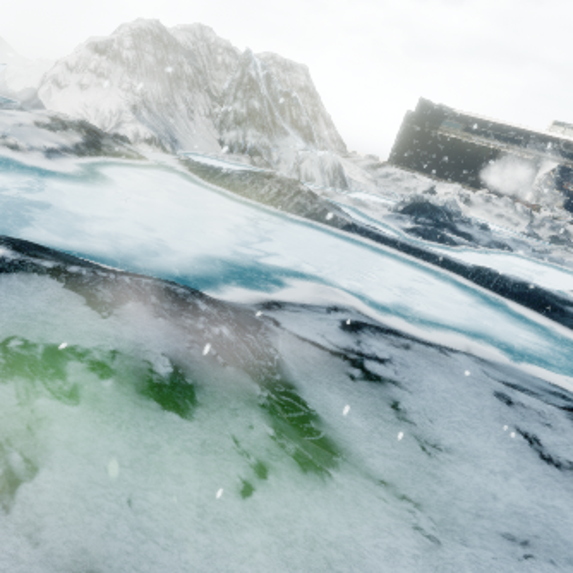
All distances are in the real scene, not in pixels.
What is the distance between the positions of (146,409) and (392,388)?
3.73 metres

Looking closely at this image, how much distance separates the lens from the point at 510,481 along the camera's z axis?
20.3 ft

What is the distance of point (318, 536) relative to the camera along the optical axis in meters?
4.20

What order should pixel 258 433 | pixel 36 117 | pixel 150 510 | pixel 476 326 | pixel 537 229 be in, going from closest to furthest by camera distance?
pixel 150 510, pixel 258 433, pixel 476 326, pixel 36 117, pixel 537 229

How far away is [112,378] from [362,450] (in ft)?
8.62

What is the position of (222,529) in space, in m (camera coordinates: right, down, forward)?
(-0.46, 1.63, 3.80)

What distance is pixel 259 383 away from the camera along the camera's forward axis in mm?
5575

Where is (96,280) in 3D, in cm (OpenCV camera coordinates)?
(-203, -7, 560)

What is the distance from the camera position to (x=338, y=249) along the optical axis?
1564 centimetres

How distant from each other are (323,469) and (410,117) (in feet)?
122

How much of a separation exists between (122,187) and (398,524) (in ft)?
38.8

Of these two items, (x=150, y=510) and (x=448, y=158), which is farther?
(x=448, y=158)

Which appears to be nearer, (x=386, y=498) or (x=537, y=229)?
(x=386, y=498)

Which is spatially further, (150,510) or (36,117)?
(36,117)

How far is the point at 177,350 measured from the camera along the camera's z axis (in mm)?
5249

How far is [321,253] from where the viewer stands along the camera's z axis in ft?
48.4

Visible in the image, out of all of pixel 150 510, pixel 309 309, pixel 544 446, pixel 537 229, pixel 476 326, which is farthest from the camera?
pixel 537 229

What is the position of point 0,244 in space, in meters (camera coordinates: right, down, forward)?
(-3.18, -0.46, 5.63)

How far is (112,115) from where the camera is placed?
20755mm

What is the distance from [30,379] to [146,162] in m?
15.0

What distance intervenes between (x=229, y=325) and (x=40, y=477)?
9.99 ft

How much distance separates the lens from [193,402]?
15.7 ft

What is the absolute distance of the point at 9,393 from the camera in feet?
12.6
